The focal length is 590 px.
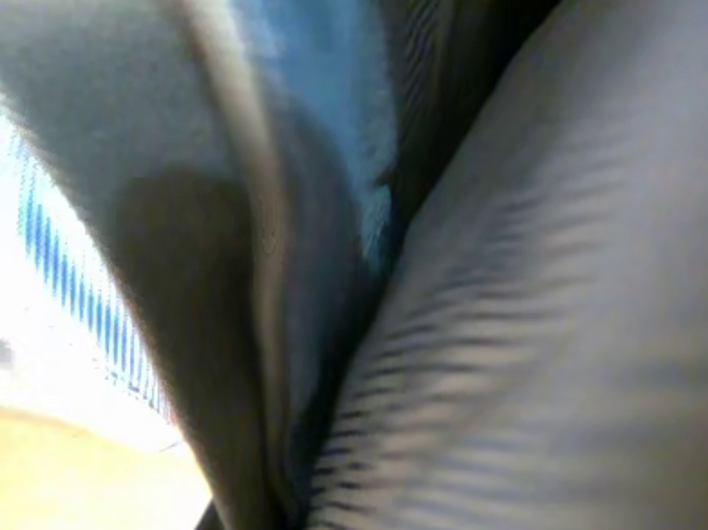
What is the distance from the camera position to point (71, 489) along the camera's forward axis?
16.37 inches

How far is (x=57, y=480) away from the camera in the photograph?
0.416m

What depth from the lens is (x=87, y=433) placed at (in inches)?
15.59

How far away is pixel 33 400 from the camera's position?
39.8cm

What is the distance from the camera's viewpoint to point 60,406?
0.394m

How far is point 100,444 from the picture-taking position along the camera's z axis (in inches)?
15.62

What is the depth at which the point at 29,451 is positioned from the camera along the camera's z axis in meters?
0.413

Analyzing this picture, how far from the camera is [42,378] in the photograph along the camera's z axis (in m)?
0.389

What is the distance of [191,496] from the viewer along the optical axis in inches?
15.50
